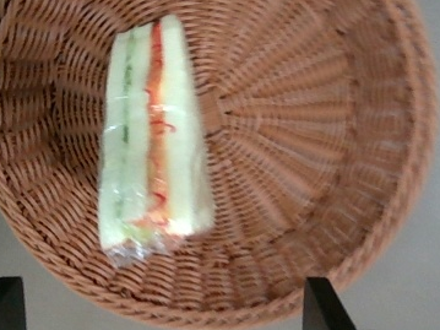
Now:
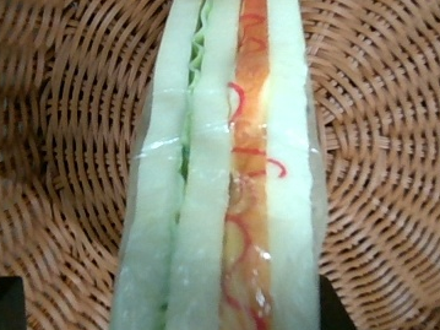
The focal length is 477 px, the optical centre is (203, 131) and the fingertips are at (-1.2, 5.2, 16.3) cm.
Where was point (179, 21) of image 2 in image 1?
[117, 57]
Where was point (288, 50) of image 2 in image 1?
[174, 64]
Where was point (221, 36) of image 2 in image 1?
[139, 61]
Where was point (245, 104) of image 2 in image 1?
[152, 98]
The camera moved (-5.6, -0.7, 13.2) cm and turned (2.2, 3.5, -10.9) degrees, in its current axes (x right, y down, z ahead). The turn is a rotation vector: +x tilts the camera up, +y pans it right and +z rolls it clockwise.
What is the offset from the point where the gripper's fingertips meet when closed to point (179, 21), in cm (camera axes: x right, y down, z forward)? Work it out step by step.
Match in image 1: (117, 57)
Lens distortion: small
Without the rotation = (117, 57) rotated by (-2.2, -3.5, 10.9) degrees = (101, 57)
Parallax in x = 101 − 179 = -78 px
Pixels from centre = 101 − 203 = -102 px
Depth = (focal length × move right − pixels from centre × move ahead) / parallax = (477 × (-5.6) − (-102) × 13.2) / (-78) = (-2671.2 − (-1346.4)) / (-78) = -1324.8 / (-78) = 17.0 cm
Right of the camera = (x − centre x) × depth / focal length = (179 − 203) × 17.0 / 477 = -0.9 cm
Down from the camera = (y − centre y) × depth / focal length = (21 − 131) × 17.0 / 477 = -3.9 cm
Offset = (right, down, depth) − fingertips = (-0.9, -3.9, 17.0) − (-1.2, 5.2, 16.3) = (0.3, -9.1, 0.7) cm
Is that point where the fingertips would close? no
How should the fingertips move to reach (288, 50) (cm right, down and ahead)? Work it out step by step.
Match in image 1: (174, 64)
Lens distortion: small
Without the rotation = (174, 64) rotated by (-2.2, -3.5, 10.9) degrees = (156, 75)
Parallax in x = 156 − 288 = -132 px
Pixels from centre = 156 − 203 = -47 px
Depth = (focal length × move right − pixels from centre × move ahead) / parallax = (477 × (-5.6) − (-47) × 13.2) / (-132) = (-2671.2 − (-620.4)) / (-132) = -2050.8 / (-132) = 15.5 cm
Right of the camera = (x − centre x) × depth / focal length = (288 − 203) × 15.5 / 477 = 2.8 cm
Down from the camera = (y − centre y) × depth / focal length = (50 − 131) × 15.5 / 477 = -2.6 cm
Offset = (right, down, depth) − fingertips = (2.8, -2.6, 15.5) − (-1.2, 5.2, 16.3) = (4.0, -7.8, -0.8) cm
Is that point where the fingertips would close? no
